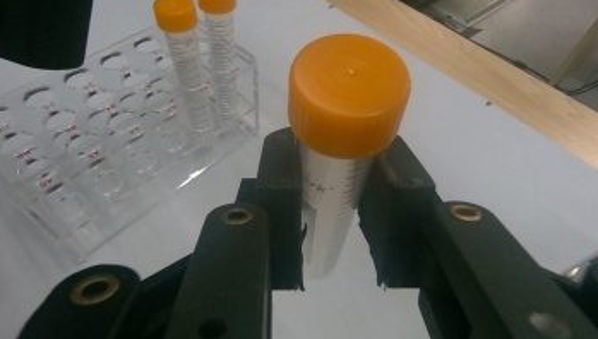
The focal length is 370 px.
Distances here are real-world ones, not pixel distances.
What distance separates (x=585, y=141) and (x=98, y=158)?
401 mm

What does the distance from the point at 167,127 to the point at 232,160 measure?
6.8 cm

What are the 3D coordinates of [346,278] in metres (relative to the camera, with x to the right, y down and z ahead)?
(0.030, 0.068, 0.235)

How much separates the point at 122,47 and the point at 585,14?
2261 millimetres

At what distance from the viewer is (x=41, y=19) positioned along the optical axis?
86mm

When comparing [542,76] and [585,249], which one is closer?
[585,249]

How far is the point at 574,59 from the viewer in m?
1.315

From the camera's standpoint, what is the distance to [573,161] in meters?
0.299

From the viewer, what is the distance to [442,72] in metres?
0.390

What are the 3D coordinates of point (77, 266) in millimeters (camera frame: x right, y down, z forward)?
(-135, 59, 229)

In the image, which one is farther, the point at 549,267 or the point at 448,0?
the point at 448,0

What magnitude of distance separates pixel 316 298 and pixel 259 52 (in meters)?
0.237

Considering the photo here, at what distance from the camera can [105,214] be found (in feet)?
0.798

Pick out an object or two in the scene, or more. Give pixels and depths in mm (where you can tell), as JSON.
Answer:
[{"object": "orange cap", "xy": [348, 96], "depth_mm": 54}, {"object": "clear rack", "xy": [50, 170]}]

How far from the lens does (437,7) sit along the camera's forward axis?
1.700 m

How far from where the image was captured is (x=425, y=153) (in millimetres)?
296

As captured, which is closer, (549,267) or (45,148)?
(45,148)

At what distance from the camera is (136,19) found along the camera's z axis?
377mm
